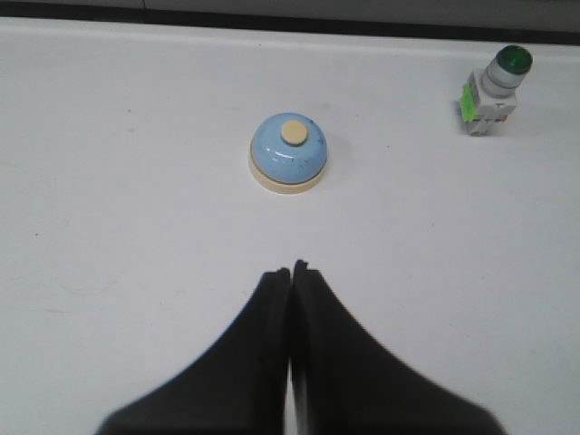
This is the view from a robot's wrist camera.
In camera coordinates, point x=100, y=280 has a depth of 30.7 centimetres.
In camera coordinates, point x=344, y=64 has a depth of 41.6 centimetres.
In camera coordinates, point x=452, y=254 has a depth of 34.3 centimetres.
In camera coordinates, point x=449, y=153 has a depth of 38.4 centimetres.
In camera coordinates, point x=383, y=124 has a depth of 39.1 centimetres.
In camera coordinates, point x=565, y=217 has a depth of 36.8 centimetres.
